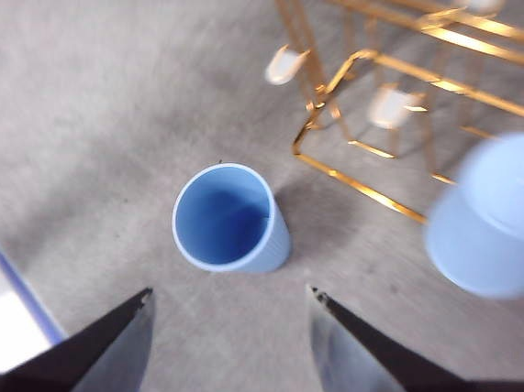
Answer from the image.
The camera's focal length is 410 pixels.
which way to nudge the arm for the rack at (362, 55), left or right
Right
which way to nudge the arm for the inverted cup at (478, 220), left or right
Right
Gripper-frame vertical error to the rack at (362, 55)?
7.4cm up
sideways offset the upright cup at (228, 220) vs gripper
0.9cm left
